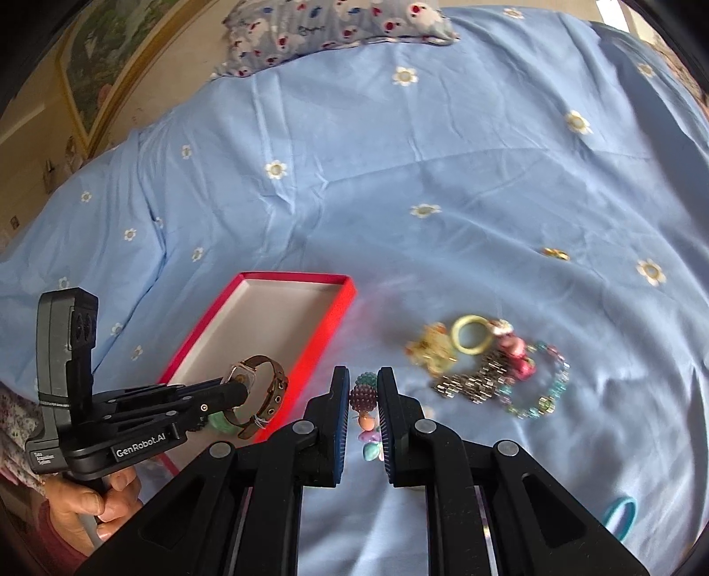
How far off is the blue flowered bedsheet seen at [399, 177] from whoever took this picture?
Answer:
44.3 centimetres
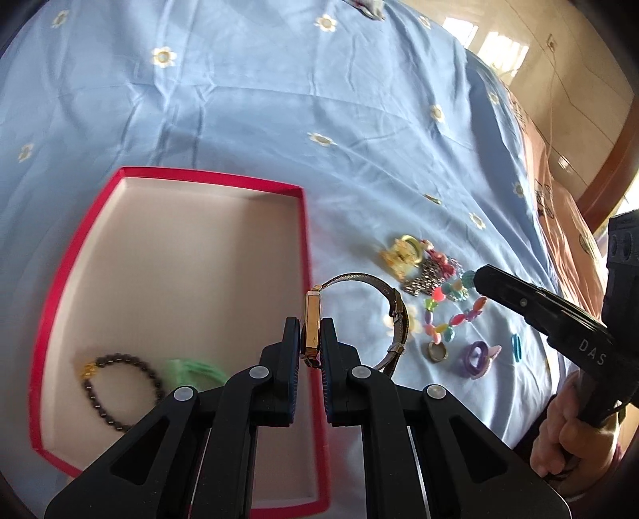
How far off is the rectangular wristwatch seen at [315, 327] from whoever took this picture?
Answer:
11.3 centimetres
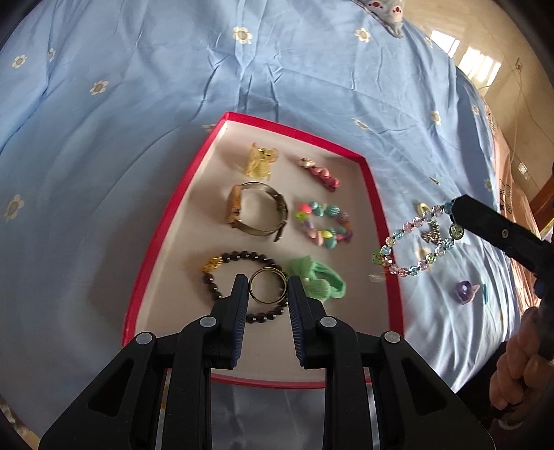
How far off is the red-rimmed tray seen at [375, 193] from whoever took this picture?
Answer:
24.4 centimetres
